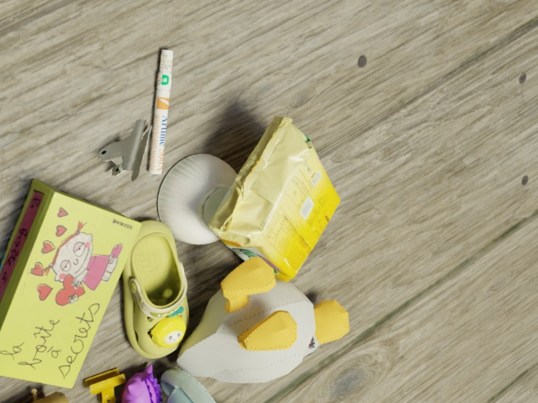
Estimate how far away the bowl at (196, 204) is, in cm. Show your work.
Edge pixels: (206, 153), (182, 242)
True size across the line of sight ≈ 11.7 cm
Size in pixels = √((206 - 182)² + (242 - 153)²) = 92 px
Focal length ≈ 750 px
Depth = focal length · true size / size in pixels = 750 · 11.7 / 92 = 95.4 cm
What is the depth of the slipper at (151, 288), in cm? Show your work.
Edge pixels: (150, 219), (158, 358)
True size across the line of sight ≈ 17.7 cm
Size in pixels = √((158 - 150)² + (358 - 219)²) = 139 px
Depth = focal length · true size / size in pixels = 750 · 17.7 / 139 = 95.5 cm
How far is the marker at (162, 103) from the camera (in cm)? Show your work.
Edge pixels: (166, 48), (154, 174)
True size across the line of sight ≈ 15.2 cm
Size in pixels = √((166 - 154)² + (174 - 48)²) = 127 px
Depth = focal length · true size / size in pixels = 750 · 15.2 / 127 = 89.8 cm
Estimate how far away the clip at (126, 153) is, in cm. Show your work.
Edge pixels: (99, 159), (146, 123)
True size across the line of sight ≈ 6.9 cm
Size in pixels = √((146 - 99)² + (159 - 123)²) = 59 px
Depth = focal length · true size / size in pixels = 750 · 6.9 / 59 = 87.7 cm
